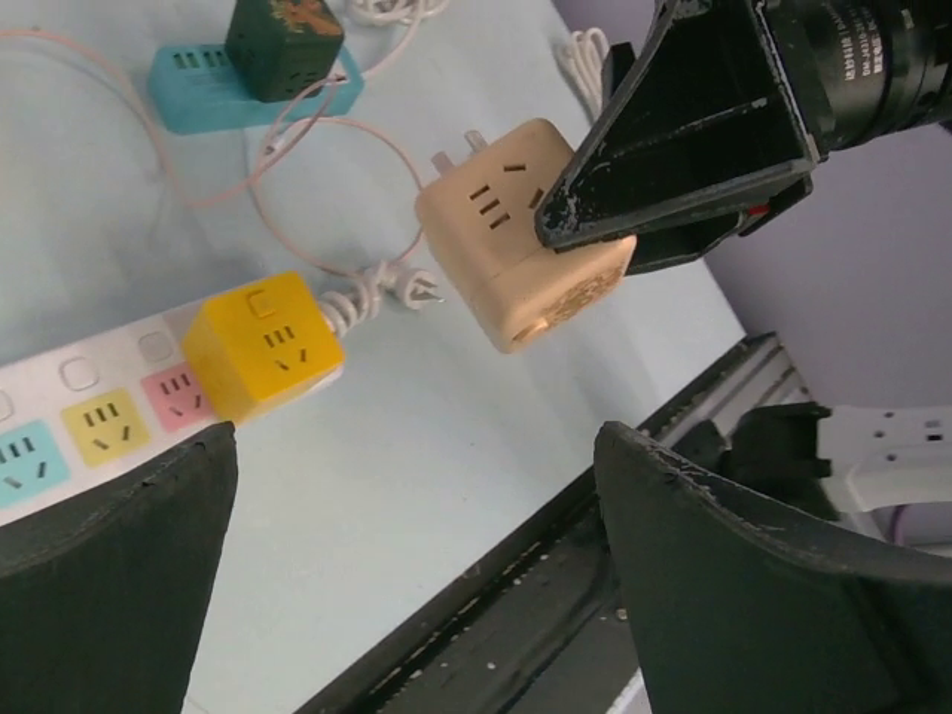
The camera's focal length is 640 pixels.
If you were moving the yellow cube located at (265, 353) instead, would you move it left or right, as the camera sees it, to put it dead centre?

right

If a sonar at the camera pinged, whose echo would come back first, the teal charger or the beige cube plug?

the beige cube plug

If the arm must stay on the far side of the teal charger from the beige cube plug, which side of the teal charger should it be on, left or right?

left

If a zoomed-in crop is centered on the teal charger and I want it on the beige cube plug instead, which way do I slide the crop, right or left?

right

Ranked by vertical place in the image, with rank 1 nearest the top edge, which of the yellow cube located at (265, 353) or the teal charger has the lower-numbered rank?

the teal charger

